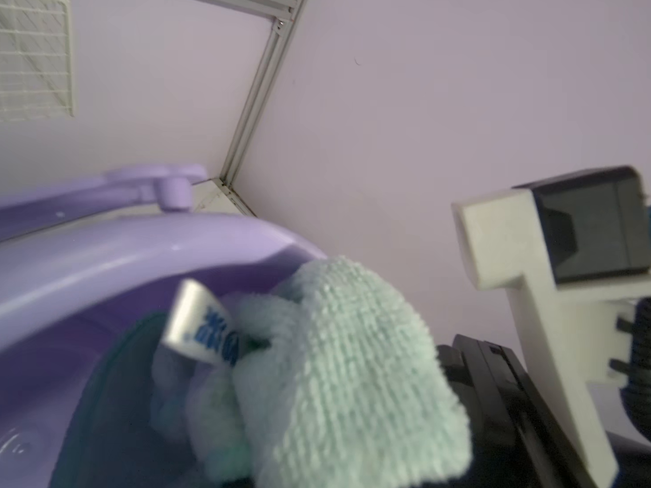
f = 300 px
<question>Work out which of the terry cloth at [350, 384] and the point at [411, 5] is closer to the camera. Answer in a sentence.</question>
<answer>In the depth comparison of the terry cloth at [350, 384] and the point at [411, 5], the closer one is the terry cloth at [350, 384].</answer>
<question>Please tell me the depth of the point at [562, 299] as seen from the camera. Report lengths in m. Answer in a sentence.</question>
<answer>In camera coordinates, the point at [562, 299] has a depth of 0.104 metres.</answer>
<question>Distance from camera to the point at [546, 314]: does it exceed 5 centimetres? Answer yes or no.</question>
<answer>Yes</answer>
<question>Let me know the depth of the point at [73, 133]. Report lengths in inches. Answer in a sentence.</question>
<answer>Seen from the camera, the point at [73, 133] lies at a depth of 15.4 inches.</answer>
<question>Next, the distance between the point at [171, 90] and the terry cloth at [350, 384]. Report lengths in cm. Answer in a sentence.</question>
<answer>From the point at [171, 90] to the terry cloth at [350, 384] it is 57.0 centimetres.</answer>
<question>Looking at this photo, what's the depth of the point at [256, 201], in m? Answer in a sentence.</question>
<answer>From the viewpoint of this photo, the point at [256, 201] is 0.816 metres away.</answer>
